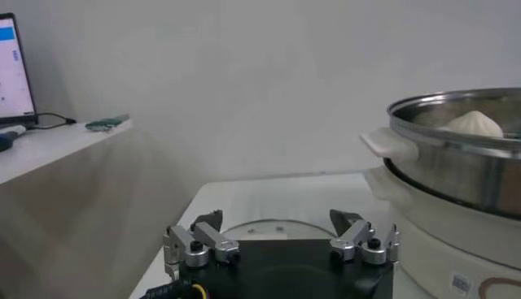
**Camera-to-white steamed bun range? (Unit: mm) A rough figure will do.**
379 mm

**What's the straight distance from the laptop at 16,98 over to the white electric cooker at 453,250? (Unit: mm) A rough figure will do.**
900 mm

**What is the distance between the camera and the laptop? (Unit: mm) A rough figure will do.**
635 mm

